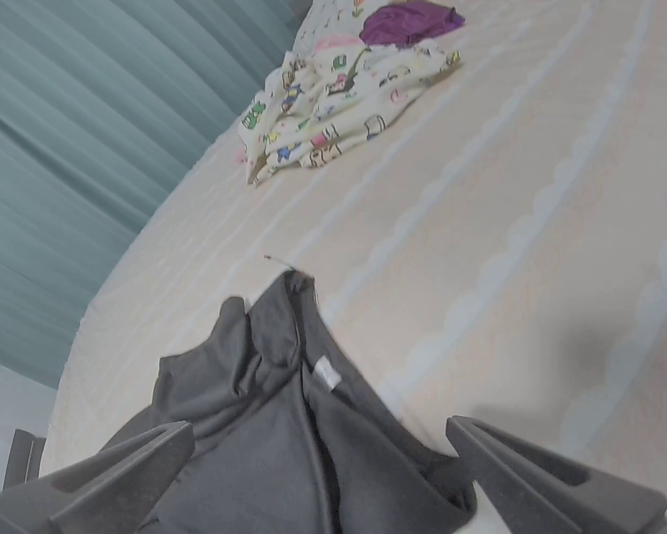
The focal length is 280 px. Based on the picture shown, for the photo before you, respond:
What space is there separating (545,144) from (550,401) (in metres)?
0.166

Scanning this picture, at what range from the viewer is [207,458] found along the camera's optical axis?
0.544ft

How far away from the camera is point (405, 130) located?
26.5 centimetres

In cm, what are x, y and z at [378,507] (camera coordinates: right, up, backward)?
(2.2, -10.9, -10.0)

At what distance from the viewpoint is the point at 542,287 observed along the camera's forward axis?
121 millimetres

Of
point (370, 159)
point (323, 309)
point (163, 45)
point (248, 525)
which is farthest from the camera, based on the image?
point (163, 45)

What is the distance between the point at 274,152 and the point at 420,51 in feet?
0.768

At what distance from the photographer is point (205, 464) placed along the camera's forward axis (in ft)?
0.538

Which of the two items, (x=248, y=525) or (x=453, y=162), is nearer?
(x=248, y=525)

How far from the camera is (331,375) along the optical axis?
162 millimetres

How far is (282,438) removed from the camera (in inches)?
5.77

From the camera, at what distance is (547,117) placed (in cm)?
17.1

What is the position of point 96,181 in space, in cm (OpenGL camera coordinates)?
(-129.0, 49.7, -118.9)

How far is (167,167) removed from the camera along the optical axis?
53.62 inches

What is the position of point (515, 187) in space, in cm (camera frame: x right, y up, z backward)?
(11.7, 5.2, -15.9)

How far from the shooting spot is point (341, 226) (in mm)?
241

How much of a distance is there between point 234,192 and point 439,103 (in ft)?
1.180

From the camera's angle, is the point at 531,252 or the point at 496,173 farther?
the point at 496,173

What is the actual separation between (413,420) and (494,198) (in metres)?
0.141

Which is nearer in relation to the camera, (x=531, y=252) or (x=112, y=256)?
(x=531, y=252)

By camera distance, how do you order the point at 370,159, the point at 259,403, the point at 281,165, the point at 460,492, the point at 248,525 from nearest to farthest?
the point at 460,492
the point at 248,525
the point at 259,403
the point at 370,159
the point at 281,165

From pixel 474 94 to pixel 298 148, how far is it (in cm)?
20.5

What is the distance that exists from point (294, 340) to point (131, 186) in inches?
65.09
